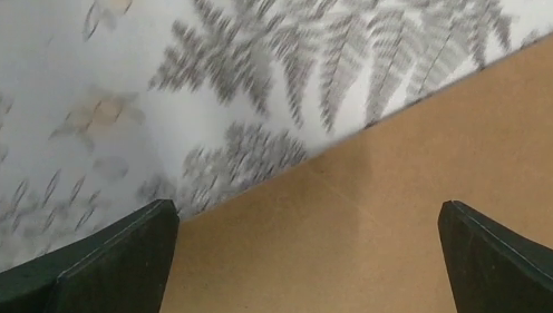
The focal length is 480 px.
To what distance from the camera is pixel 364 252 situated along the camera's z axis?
18.5 centimetres

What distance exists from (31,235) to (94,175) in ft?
0.077

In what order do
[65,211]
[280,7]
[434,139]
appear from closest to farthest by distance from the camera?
[65,211] → [280,7] → [434,139]

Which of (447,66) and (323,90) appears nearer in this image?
(323,90)

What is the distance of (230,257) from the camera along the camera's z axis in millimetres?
165

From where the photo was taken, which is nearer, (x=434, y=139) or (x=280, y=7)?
(x=280, y=7)

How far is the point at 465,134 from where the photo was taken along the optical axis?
200 millimetres

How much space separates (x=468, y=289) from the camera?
118 millimetres

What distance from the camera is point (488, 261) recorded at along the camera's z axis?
0.104 m

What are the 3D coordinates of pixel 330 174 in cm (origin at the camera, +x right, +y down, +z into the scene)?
(2.0, 0.7, 17.7)

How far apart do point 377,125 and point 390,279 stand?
0.203 ft

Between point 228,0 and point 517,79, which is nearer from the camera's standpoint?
point 228,0

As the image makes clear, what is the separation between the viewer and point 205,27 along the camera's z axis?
15.8cm

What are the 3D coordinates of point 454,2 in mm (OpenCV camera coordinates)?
(75, -65, 194)

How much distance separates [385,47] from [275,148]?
6.0 centimetres

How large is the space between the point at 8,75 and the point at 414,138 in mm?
141

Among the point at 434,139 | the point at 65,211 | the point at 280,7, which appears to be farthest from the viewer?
the point at 434,139

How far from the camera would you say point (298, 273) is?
17.5 cm

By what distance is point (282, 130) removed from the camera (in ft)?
0.556

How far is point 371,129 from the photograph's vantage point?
0.183 meters

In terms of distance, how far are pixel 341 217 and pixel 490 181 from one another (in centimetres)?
7.7

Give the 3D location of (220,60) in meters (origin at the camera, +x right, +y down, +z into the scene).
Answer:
(-0.018, -0.032, 0.160)
